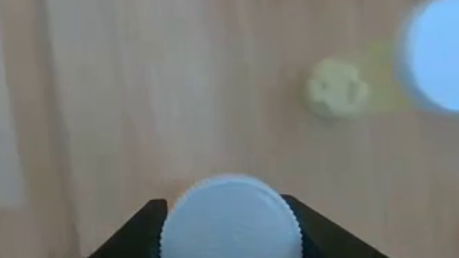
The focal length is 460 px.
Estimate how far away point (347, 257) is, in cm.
7.4
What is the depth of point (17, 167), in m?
0.191
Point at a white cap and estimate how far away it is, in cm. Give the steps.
Location: (231, 238)
Edge pixels: (160, 250), (301, 250)
Span in pixels = 301 - 160 = 141 px
Physical span ≈ 2.6 cm
Depth = focal length * physical span / span in pixels = 460 * 2.6 / 141 = 8.5 cm
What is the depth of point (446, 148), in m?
0.168
